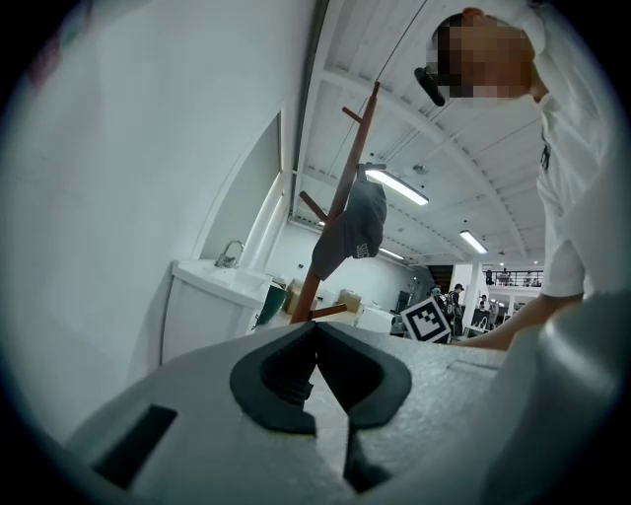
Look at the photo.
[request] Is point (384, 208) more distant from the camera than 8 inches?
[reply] Yes.
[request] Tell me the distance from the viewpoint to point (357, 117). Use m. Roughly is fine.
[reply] About 0.40 metres.
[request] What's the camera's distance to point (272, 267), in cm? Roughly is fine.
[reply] About 486 centimetres.
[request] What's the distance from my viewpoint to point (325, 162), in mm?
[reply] About 2521 millimetres.
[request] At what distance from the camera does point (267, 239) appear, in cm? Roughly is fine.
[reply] About 362 centimetres.
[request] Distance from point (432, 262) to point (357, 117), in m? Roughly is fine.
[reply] About 5.46 metres.
